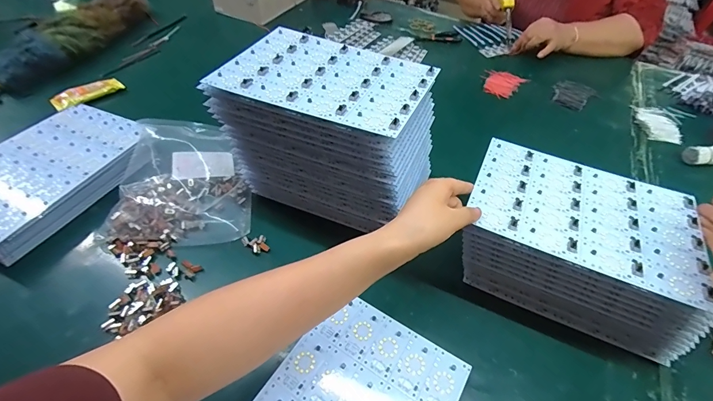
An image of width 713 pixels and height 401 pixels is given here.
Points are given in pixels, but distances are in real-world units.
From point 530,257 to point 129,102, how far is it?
2.700ft

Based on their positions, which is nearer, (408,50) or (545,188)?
(545,188)

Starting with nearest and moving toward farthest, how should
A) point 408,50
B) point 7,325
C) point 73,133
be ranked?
point 7,325 → point 73,133 → point 408,50

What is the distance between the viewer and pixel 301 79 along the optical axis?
16.38 inches

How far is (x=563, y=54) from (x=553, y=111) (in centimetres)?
25.5

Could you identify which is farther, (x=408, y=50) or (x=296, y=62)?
(x=408, y=50)

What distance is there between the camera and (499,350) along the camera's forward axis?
1.318 ft

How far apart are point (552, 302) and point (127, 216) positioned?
55.4cm

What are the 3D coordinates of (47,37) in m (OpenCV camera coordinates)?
(-0.596, -0.316, 0.702)

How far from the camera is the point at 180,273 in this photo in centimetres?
45.3

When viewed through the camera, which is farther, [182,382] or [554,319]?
[554,319]

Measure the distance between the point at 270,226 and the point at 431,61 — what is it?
574 mm

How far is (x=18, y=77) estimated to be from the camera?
0.693 m

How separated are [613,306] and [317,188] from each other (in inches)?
14.23

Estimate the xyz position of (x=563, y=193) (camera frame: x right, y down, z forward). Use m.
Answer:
(0.243, -0.008, 0.410)

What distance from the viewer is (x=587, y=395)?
373 mm

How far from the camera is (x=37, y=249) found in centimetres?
47.0

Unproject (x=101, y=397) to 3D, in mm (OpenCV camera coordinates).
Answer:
(-158, 123, 229)

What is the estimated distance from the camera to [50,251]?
479 millimetres

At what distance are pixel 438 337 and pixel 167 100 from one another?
78.5 cm

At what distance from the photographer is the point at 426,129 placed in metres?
0.483

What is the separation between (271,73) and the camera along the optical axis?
1.391ft

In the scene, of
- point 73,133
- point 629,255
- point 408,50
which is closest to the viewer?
point 629,255
